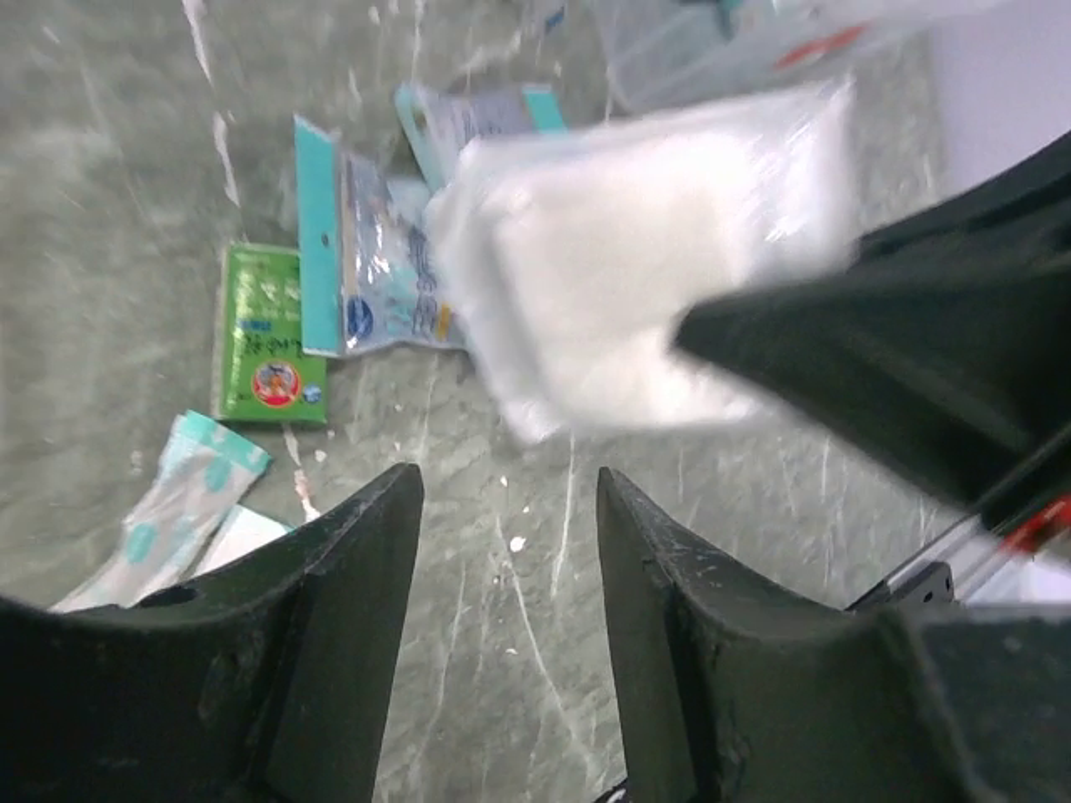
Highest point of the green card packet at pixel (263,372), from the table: 2 cm
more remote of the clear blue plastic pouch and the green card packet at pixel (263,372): the clear blue plastic pouch
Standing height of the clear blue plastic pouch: 2 cm
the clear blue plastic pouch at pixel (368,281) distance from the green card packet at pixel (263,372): 6 cm
